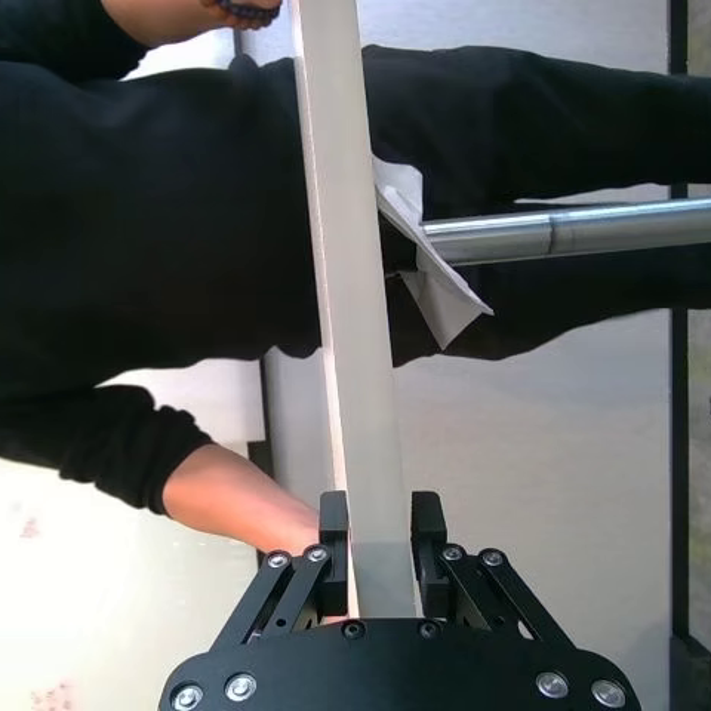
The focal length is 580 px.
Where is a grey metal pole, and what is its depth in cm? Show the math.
Pixel: (585, 230)
Endpoints: (624, 206), (628, 249)
Size in pixels = √((628 - 624)² + (249 - 206)²) = 43 px
True size ≈ 2.7 cm
Depth = focal length × true size / size in pixels = 580 × 2.7 / 43 = 36.4 cm
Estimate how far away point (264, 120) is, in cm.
62.2
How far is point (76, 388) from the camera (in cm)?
64.8
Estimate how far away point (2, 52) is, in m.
0.585
